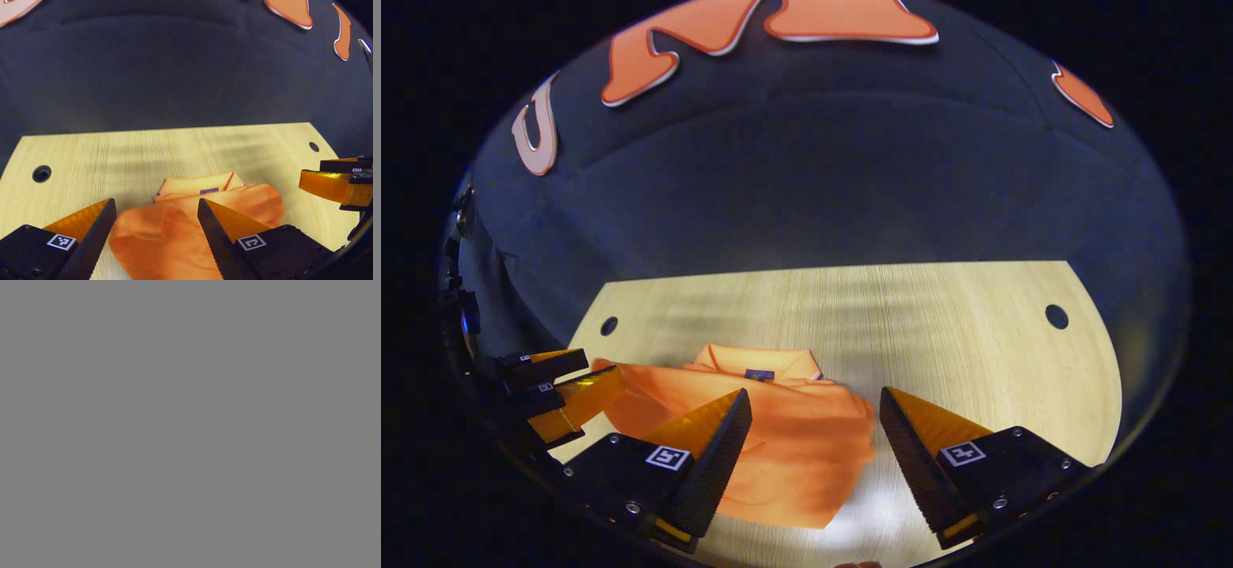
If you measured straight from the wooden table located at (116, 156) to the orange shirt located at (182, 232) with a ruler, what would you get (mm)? 257 millimeters
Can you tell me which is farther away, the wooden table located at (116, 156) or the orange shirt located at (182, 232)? the wooden table
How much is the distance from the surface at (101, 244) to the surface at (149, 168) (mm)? 283 millimeters
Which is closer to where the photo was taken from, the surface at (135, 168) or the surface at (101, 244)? the surface at (101, 244)
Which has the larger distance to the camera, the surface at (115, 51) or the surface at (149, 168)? the surface at (149, 168)
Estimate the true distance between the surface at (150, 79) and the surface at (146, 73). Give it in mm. 20 millimeters
